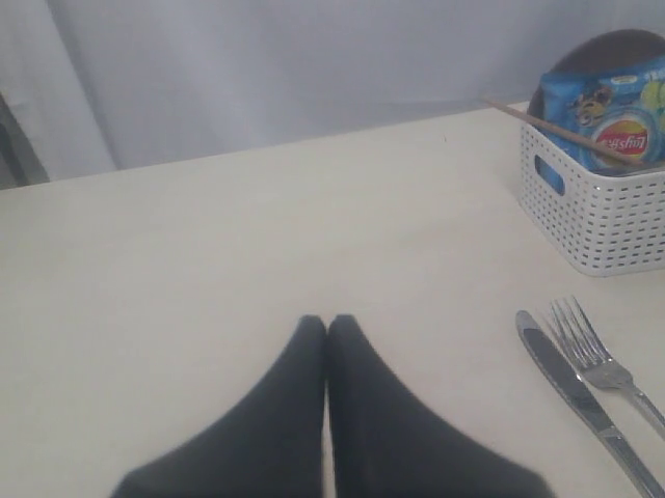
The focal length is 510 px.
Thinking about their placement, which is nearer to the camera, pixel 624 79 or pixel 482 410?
pixel 482 410

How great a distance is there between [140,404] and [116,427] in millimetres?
20

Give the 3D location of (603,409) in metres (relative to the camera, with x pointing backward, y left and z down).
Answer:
(-0.302, -0.159, 0.107)

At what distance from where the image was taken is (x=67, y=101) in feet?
2.149

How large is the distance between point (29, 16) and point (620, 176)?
0.629 metres

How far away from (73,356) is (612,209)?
0.410 meters

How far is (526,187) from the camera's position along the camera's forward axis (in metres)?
0.460

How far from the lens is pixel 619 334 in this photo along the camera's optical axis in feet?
1.140

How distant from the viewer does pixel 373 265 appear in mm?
440

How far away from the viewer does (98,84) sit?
2.177 ft

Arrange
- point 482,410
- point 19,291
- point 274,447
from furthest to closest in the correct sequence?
point 19,291, point 482,410, point 274,447

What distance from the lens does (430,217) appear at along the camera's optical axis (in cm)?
48.9

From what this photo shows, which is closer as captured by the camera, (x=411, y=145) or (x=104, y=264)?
(x=104, y=264)

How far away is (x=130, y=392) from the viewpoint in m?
0.363

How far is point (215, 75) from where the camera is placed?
67.7 cm

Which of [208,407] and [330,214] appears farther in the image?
[330,214]

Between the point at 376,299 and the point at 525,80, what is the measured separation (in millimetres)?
484

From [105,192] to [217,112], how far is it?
7.22 inches

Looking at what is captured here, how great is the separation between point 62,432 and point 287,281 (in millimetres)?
191

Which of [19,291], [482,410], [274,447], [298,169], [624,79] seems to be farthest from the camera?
[298,169]

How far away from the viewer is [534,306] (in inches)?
14.86

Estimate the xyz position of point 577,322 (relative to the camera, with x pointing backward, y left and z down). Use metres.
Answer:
(-0.356, -0.170, 0.066)

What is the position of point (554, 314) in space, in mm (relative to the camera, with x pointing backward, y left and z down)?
(-367, -159, 63)
